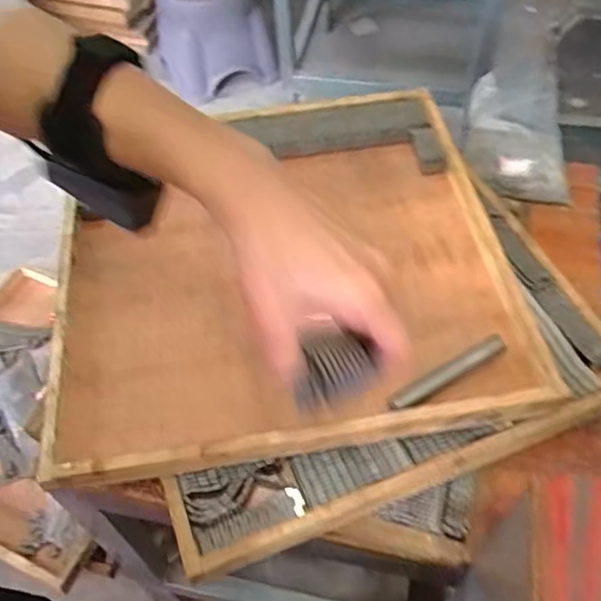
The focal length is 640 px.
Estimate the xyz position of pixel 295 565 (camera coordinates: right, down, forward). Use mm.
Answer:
(-8, 401, 969)

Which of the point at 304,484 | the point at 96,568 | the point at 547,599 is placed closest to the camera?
the point at 547,599

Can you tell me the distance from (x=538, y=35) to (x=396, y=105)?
0.520ft

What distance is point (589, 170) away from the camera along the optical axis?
774 millimetres

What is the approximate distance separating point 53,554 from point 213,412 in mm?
440

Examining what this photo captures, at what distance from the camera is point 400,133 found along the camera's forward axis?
2.279 feet

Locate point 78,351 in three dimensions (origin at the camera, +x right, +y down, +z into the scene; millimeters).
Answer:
(-192, 44, 552)

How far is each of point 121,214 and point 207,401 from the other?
0.641ft

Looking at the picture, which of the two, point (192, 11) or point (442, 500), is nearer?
point (442, 500)

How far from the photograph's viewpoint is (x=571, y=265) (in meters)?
0.689

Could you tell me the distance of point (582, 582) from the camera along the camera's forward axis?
286mm

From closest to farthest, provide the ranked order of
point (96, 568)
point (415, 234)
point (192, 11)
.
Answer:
point (415, 234)
point (96, 568)
point (192, 11)

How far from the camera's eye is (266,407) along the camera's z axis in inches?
19.84

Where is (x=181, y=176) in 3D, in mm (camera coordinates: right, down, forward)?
(-58, -61, 316)

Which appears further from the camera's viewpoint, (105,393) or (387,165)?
(387,165)

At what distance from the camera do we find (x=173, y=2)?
163.3cm

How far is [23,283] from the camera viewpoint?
108.1 centimetres

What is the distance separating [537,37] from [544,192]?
165 millimetres

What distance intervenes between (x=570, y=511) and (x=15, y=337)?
3.061ft

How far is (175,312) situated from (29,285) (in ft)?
2.023

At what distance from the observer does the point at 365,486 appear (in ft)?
1.598

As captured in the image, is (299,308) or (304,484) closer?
(299,308)

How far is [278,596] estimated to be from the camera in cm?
82.8
